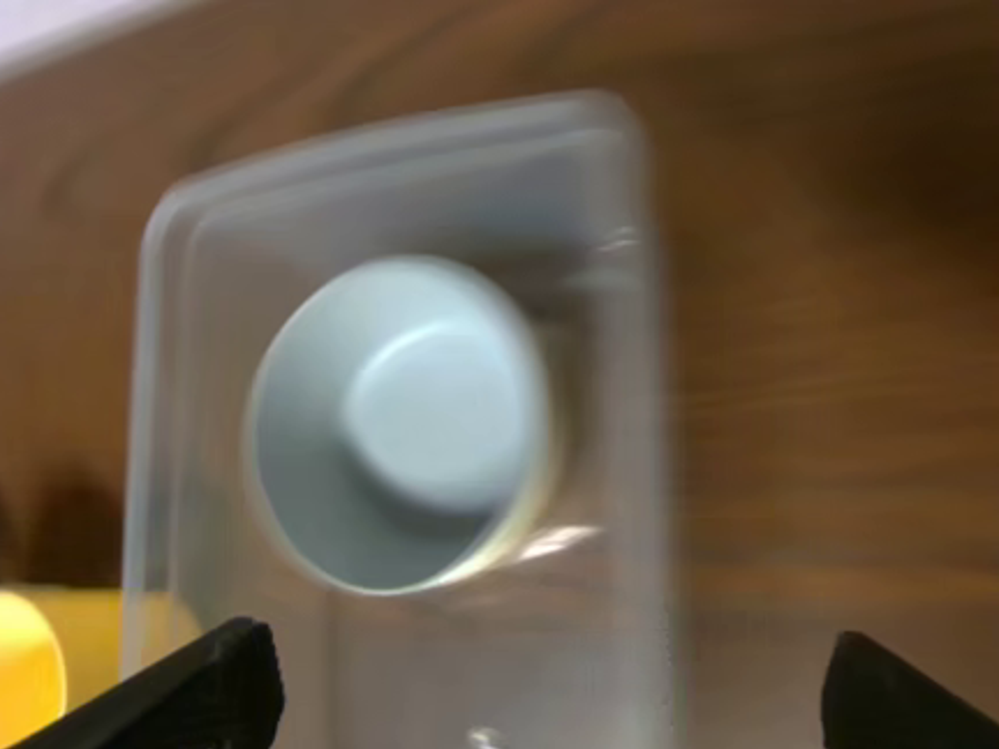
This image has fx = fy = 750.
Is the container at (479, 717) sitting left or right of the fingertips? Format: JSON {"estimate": "left"}
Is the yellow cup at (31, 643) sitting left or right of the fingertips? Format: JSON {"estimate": "left"}
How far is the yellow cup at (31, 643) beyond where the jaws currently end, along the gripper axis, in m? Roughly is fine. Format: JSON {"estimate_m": 0.18}
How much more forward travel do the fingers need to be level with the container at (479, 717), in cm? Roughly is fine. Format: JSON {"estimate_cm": 16}
